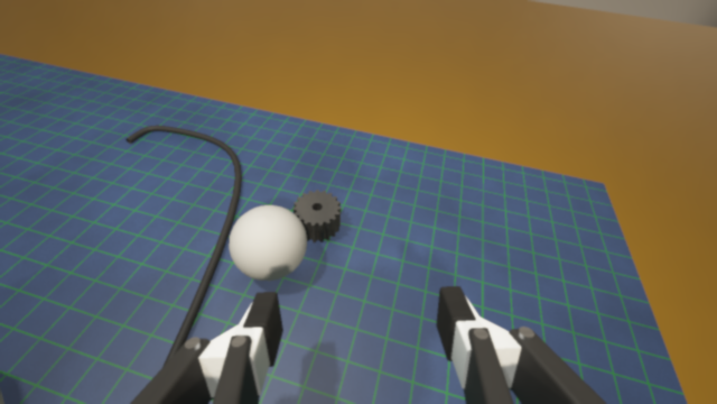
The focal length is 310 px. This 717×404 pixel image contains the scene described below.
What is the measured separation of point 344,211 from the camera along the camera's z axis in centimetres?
22.9

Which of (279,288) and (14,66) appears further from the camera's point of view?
(14,66)

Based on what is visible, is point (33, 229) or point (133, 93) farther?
point (133, 93)

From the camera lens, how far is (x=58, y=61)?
200.2 centimetres

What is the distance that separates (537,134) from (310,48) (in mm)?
1675

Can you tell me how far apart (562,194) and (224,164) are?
0.903 feet

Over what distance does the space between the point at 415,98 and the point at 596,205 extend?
72.53 inches

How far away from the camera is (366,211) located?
0.230m

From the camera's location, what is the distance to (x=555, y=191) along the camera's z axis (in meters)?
0.257

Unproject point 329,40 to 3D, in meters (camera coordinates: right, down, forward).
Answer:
(-0.226, -1.272, 2.489)

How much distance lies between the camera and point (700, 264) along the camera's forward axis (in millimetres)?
1231

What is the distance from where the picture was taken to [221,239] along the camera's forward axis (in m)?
0.200

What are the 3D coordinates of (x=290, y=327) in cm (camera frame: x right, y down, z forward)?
(-3.7, 6.8, 17.1)

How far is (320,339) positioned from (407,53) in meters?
2.590

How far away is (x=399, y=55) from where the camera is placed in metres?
2.383

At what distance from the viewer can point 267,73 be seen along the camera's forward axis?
2062mm

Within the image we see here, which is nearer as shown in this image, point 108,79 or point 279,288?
point 279,288
